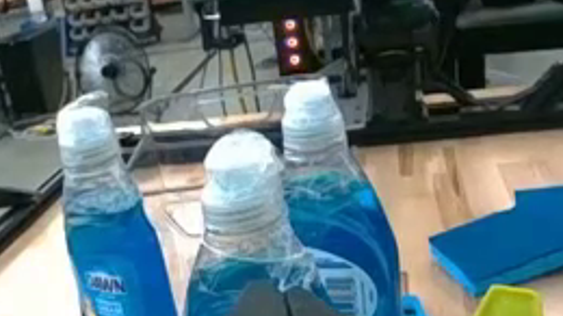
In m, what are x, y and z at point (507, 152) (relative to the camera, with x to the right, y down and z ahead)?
(0.200, -0.004, 0.644)

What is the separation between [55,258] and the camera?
0.56 metres

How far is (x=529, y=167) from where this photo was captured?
61.0 cm

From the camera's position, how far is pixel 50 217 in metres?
0.64

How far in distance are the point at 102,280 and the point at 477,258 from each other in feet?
0.78

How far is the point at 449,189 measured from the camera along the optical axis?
0.59 m

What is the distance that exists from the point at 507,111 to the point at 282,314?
0.65 metres

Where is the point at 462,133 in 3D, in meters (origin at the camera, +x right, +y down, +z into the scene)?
(0.176, -0.023, 0.707)

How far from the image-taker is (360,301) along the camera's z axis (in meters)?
0.25

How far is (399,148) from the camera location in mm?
685

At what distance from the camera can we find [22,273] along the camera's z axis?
54.2cm

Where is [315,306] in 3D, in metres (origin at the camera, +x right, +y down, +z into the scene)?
(0.004, 0.021, 0.096)

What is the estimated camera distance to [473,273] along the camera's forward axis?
438mm

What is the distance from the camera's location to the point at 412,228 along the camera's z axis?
0.54m
